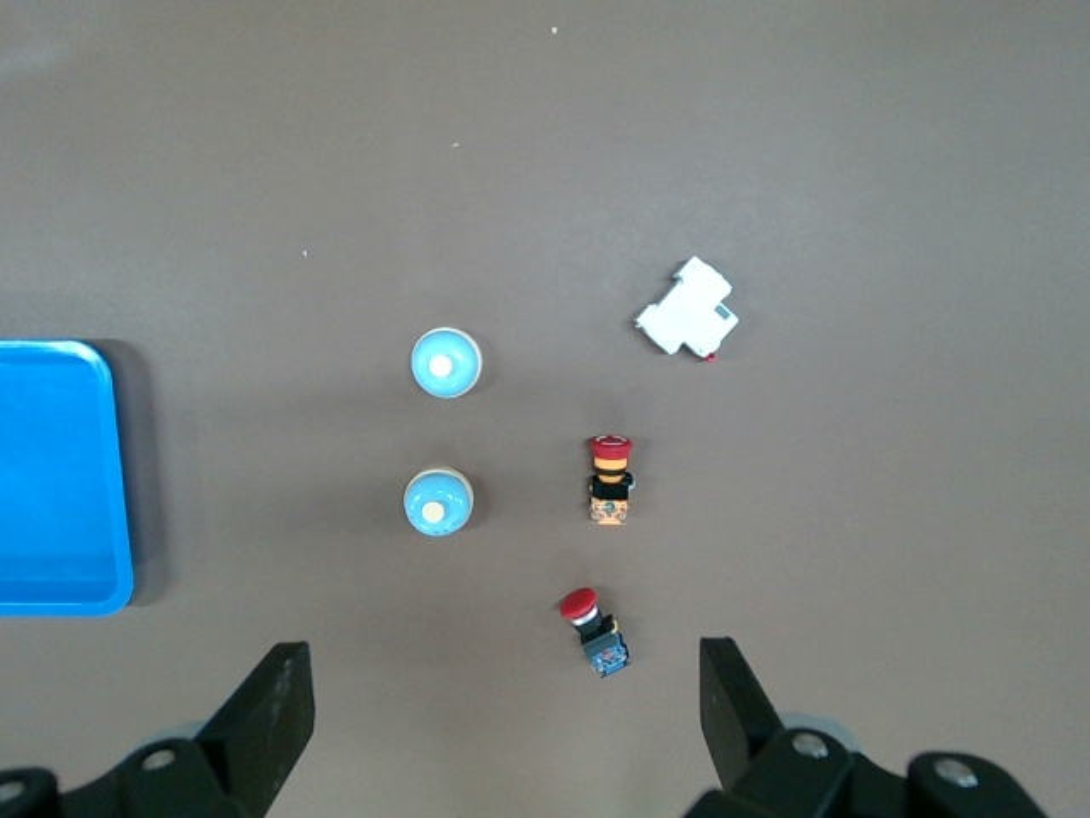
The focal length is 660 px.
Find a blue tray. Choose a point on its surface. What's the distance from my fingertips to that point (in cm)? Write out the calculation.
Where the fingertips would meet: at (505, 651), depth: about 16.4 cm
Blue tray: at (65, 558), depth: about 65.0 cm
Forward = object depth - fingertip depth = 65.0 - 16.4 = 48.6 cm
Right of the fingertips: about -47.1 cm
Down from the fingertips: about 8.6 cm
Straight-line distance = sqrt(forward^2 + right^2 + down^2) = sqrt(48.6^2 + (-47.1)^2 + 8.6^2) = 68.2 cm
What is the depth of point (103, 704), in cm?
67.5
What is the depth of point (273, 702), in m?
0.128
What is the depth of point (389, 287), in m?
0.600
